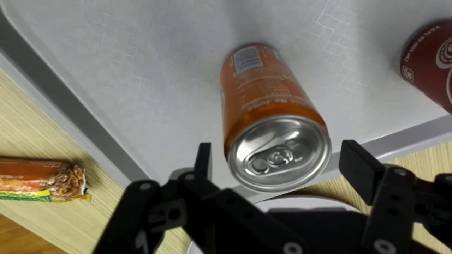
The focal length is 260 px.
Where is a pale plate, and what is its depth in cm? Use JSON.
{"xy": [307, 202], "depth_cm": 31.5}
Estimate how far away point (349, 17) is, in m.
0.197
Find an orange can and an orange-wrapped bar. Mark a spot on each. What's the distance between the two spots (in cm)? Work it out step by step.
Orange can: at (266, 88), depth ≈ 14.6 cm
Orange-wrapped bar: at (39, 180), depth ≈ 24.7 cm
Offset in the image plane ≈ 21.4 cm
Depth offset = 24.7 − 14.6 = 10.1 cm
Total distance = √(offset in the image plane² + depth offset²) = √(21.4² + 10.1²) = 23.7 cm
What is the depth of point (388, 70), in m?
0.225
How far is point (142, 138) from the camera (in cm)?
25.3
